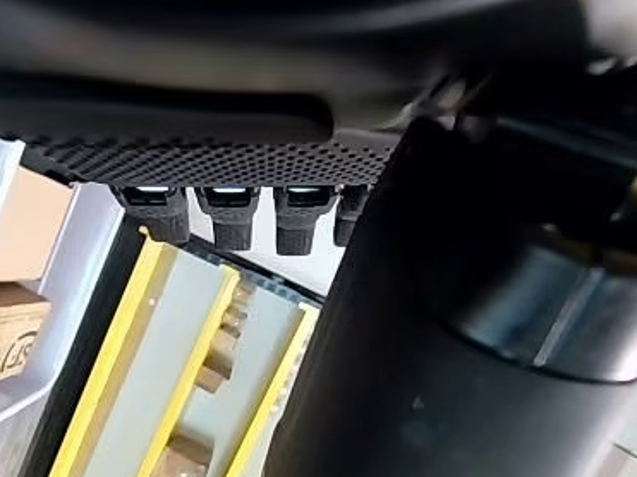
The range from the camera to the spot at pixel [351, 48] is 5.5 centimeters.
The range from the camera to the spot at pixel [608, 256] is 5.2 centimeters.
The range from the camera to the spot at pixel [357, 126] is 7.0 centimeters.
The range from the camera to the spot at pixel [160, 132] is 7.1 centimeters.
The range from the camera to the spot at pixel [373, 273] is 6.0 centimeters.
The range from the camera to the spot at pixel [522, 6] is 5.0 centimeters.
